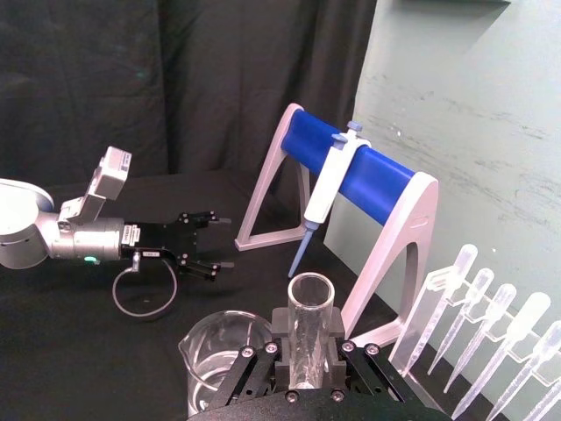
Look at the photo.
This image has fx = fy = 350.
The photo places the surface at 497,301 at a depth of 31.4 centimeters.
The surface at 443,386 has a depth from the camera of 45.6 centimeters.
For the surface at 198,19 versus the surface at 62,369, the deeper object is the surface at 198,19.
